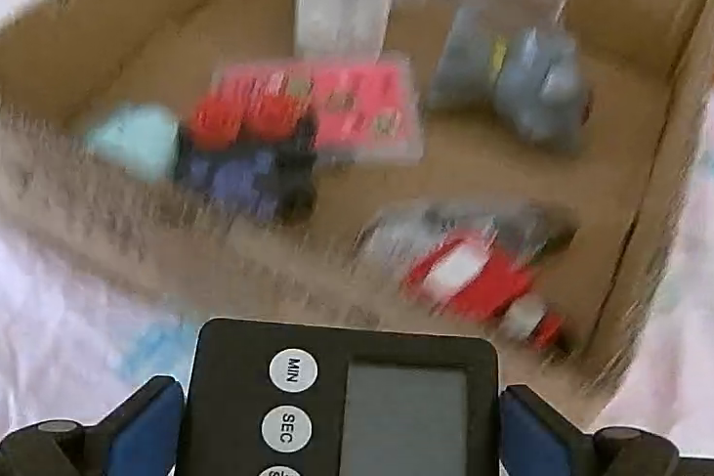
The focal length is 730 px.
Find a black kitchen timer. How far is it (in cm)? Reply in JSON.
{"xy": [337, 436], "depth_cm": 11.7}
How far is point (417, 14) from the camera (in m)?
0.38
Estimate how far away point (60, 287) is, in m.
0.27
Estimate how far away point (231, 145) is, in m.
0.26
